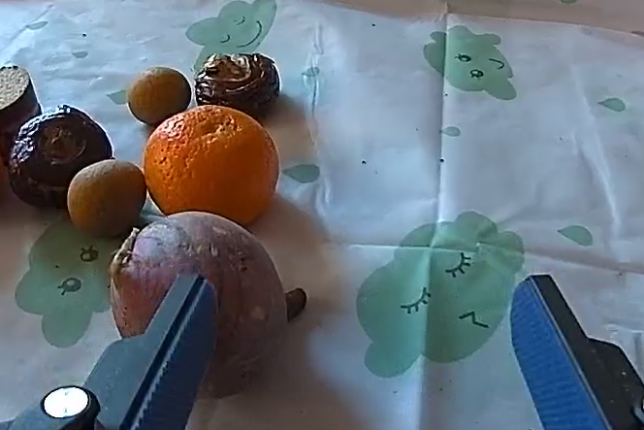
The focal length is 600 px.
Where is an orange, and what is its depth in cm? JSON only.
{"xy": [210, 158], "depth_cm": 18.4}
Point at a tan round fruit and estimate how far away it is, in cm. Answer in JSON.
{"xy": [109, 194], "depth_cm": 18.6}
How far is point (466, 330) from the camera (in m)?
0.169
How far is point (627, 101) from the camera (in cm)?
27.5
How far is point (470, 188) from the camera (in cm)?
21.8
